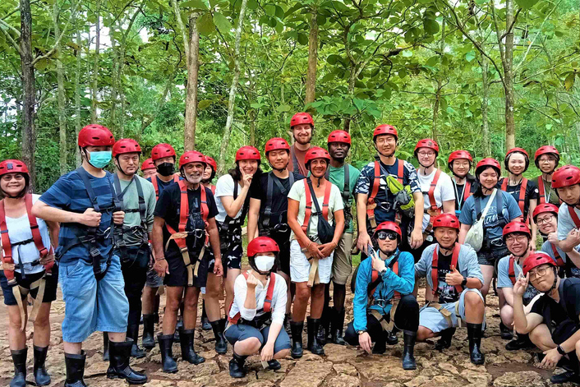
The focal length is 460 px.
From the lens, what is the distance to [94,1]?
11.7 metres

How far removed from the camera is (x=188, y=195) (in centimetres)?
499

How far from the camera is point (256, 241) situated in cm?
457

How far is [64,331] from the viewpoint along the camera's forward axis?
13.4ft

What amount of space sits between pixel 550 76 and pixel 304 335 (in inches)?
368

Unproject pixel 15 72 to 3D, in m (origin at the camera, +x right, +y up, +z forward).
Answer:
(-7.67, 3.37, 12.93)

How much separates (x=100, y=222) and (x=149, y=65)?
12563mm

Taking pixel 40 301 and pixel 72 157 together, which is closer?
pixel 40 301

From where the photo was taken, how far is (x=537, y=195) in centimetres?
584

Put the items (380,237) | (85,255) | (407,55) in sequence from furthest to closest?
(407,55) → (380,237) → (85,255)

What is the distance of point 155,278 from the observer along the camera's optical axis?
5706 millimetres

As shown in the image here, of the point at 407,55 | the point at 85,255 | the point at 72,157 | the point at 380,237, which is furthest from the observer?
the point at 72,157

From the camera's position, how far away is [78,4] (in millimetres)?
9426

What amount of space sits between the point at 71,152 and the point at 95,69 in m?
4.65

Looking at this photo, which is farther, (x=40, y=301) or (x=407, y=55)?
(x=407, y=55)

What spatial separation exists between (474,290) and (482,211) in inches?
44.9

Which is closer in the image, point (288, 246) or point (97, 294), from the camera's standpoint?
point (97, 294)

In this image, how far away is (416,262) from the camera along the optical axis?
18.0 feet

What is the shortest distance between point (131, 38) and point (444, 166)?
10.1 meters

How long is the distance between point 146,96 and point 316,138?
1355cm

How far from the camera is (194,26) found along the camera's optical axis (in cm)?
630

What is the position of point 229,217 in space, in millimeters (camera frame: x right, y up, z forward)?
(-708, -279, 5425)

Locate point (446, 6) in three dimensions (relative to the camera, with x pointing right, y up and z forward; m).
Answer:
(2.36, 2.81, 6.96)
